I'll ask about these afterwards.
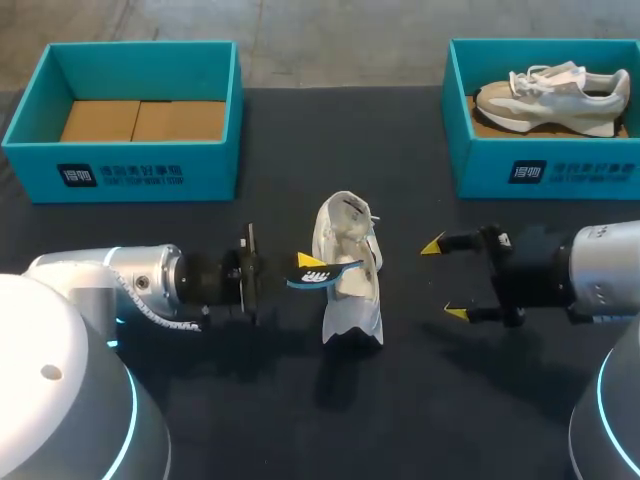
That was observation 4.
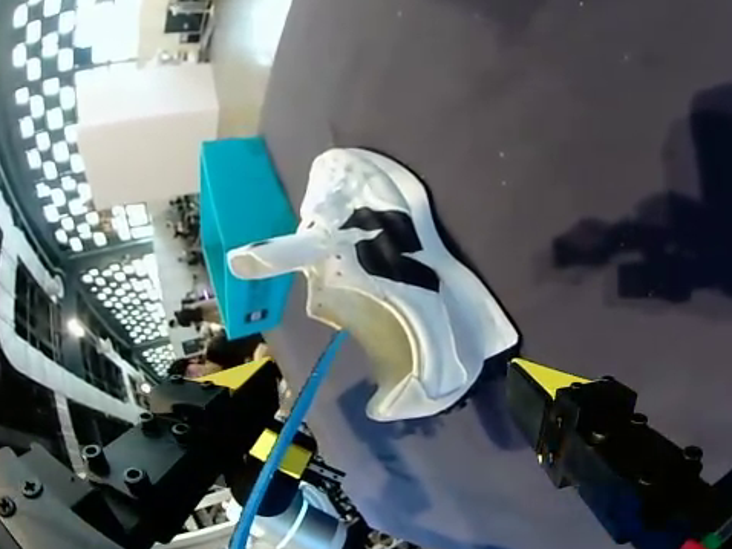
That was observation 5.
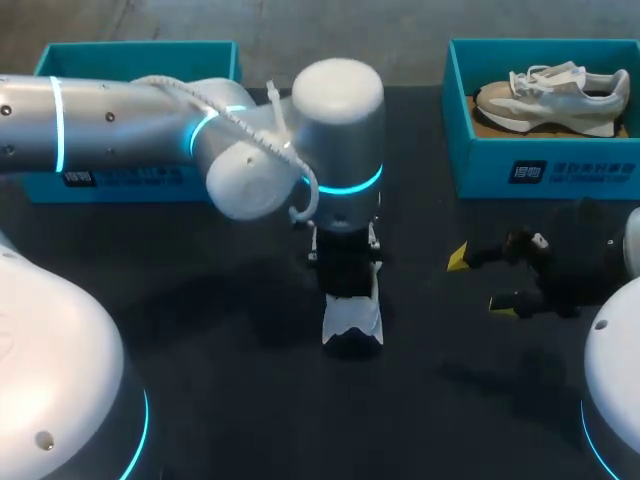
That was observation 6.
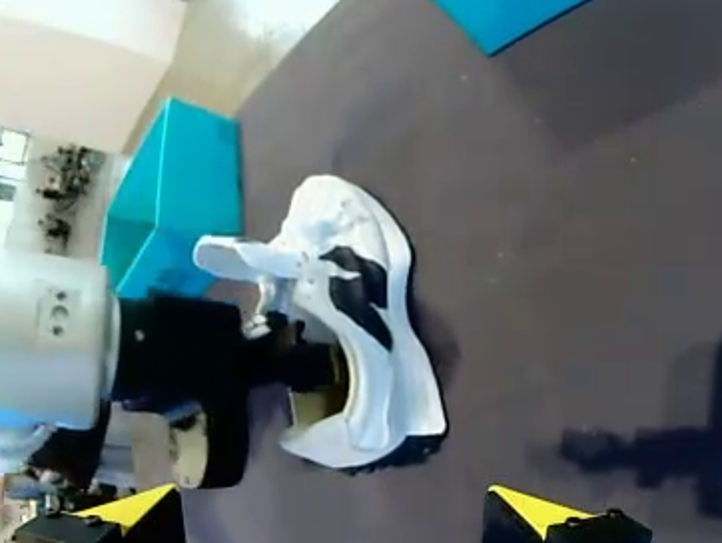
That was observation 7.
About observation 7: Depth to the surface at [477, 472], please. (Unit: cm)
28.4

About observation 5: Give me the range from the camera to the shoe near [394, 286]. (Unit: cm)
22.9

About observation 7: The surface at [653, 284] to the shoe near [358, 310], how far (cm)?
21.5

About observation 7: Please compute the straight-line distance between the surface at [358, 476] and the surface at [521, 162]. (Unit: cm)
31.6

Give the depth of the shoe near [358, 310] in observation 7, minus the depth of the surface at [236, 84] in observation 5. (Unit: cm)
-344.5

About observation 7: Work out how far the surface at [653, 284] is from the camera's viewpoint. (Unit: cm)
23.1

